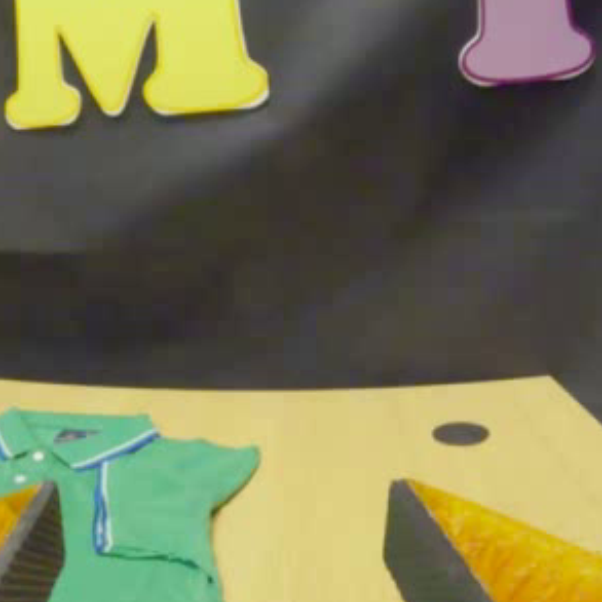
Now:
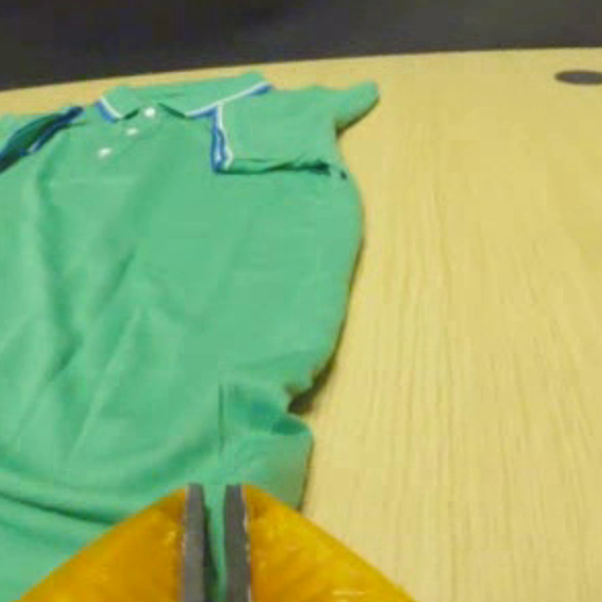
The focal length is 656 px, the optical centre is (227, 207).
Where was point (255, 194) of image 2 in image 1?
[131, 582]
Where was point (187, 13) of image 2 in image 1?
[82, 320]
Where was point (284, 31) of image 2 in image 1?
[175, 349]
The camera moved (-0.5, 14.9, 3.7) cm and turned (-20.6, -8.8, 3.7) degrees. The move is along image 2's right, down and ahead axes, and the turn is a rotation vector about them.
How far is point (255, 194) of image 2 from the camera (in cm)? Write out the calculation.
Same point in image 1: (131, 582)
Lens distortion: too large to triangulate
Depth ≈ 39.4 cm
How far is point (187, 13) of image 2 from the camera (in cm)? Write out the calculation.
Same point in image 1: (82, 320)
Lens distortion: too large to triangulate
Depth ≈ 79.0 cm
